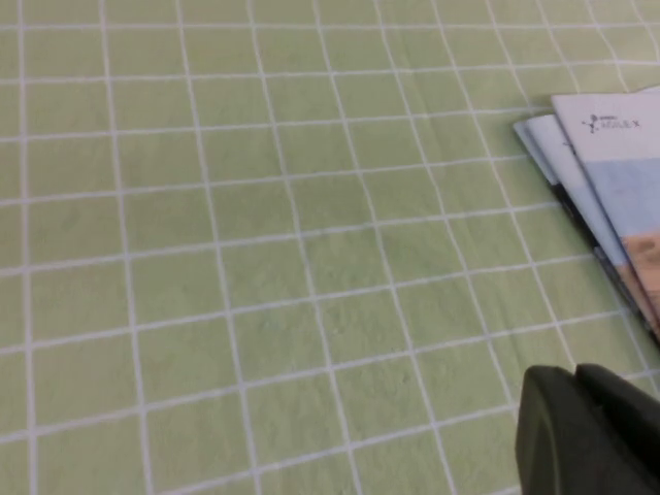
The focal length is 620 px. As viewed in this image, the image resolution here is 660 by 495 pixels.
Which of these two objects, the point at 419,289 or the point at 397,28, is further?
the point at 397,28

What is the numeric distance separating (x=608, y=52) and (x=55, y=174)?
441 millimetres

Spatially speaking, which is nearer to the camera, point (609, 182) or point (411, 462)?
point (411, 462)

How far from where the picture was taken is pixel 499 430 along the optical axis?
34.1cm

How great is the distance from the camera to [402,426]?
0.332m

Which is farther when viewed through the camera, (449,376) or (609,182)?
(609,182)

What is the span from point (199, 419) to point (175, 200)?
0.133 m

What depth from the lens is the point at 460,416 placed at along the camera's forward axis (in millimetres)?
341

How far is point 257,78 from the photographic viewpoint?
43.3cm

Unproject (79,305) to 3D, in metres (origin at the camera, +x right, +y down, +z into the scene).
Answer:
(-0.130, 0.027, 0.332)

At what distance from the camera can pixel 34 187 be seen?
0.358 m

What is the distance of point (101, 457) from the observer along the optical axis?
29.9 cm

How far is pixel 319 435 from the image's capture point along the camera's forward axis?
32.2 centimetres

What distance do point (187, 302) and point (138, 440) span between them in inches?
3.03

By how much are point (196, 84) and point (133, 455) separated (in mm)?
242

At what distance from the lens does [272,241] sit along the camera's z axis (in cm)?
37.6

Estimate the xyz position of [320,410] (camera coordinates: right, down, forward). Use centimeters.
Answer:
(-0.3, 8.2, 32.9)

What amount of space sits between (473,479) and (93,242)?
0.794 feet

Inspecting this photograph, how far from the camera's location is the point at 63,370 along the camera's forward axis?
31.5cm

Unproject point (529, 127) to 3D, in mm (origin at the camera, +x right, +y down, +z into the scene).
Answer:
(148, -94, 457)

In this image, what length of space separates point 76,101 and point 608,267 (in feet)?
1.167
